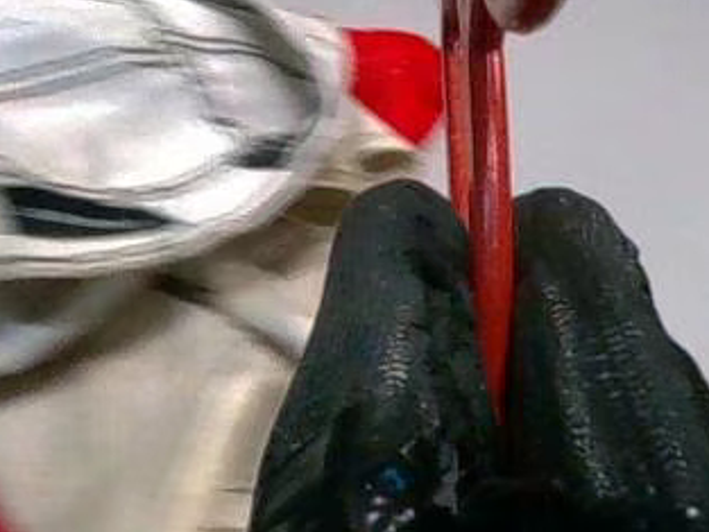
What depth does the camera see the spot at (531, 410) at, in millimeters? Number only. 65
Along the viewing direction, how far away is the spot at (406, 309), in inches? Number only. 2.7
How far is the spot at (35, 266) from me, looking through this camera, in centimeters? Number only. 20.6
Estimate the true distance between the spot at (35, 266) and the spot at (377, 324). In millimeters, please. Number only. 156
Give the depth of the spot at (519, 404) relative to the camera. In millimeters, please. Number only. 66
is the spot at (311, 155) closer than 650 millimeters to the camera Yep
